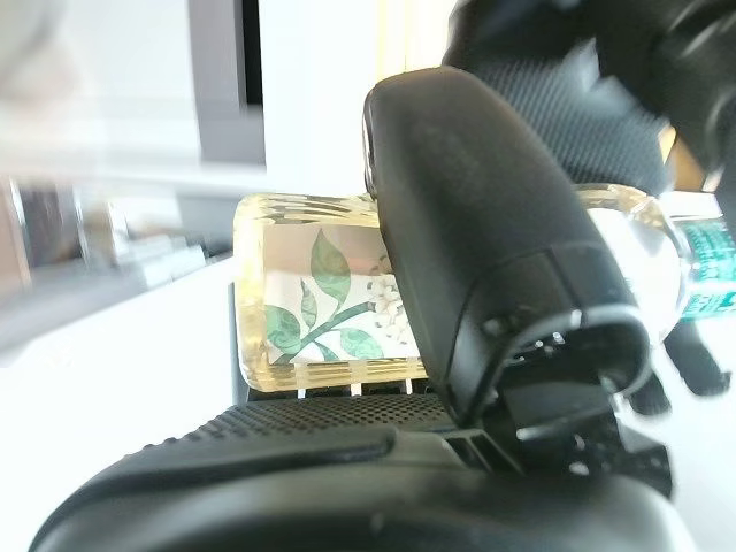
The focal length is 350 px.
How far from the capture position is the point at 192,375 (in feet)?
1.456

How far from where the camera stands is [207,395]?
1.487 ft

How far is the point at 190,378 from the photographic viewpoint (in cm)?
44.5

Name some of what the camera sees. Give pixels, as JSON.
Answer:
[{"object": "bottle", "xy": [309, 292]}]
